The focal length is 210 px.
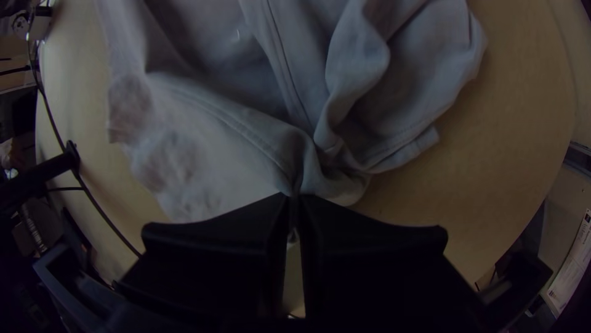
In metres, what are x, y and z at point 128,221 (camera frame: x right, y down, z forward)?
(-0.217, 0.106, 0.198)

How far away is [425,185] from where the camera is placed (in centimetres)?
15.6

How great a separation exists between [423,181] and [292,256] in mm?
140

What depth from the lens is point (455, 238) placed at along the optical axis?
0.170m

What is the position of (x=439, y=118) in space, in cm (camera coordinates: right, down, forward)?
(11.7, -1.8, 14.1)

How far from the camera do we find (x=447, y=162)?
5.89 inches

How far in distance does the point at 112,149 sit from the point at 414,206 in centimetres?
31.4

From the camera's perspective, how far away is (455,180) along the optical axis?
15.3 centimetres

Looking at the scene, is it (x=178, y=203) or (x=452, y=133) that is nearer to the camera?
(x=452, y=133)

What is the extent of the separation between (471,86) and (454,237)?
6.41 inches

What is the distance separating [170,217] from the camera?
0.563 ft

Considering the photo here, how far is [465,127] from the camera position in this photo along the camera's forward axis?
141 mm

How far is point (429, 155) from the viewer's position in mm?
149

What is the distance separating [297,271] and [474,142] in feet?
0.709

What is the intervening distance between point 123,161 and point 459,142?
32.9cm

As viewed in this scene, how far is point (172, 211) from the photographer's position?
0.555 feet

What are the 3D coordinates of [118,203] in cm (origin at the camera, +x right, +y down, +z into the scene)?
(-22.5, 8.0, 19.1)

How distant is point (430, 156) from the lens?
15.0cm

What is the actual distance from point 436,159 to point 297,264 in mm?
162
